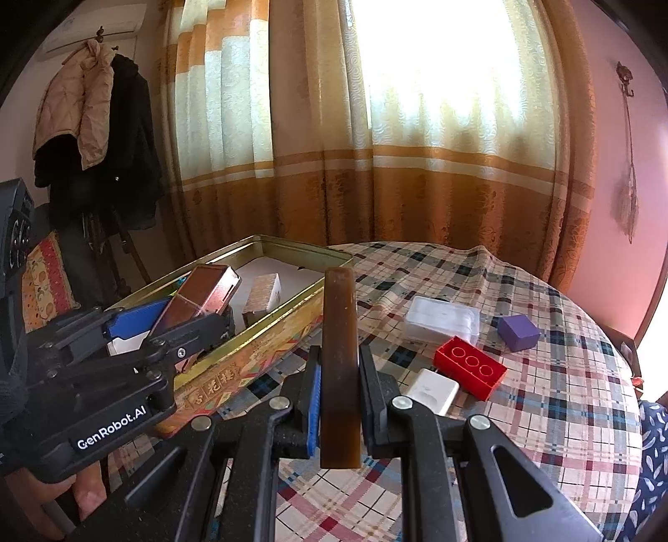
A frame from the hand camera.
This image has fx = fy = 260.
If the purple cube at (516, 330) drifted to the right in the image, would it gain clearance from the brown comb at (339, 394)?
yes
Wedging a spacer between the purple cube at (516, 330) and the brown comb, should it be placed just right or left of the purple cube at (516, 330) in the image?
left
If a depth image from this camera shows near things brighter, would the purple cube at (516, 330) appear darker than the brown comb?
yes
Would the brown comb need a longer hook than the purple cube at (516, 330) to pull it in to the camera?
no
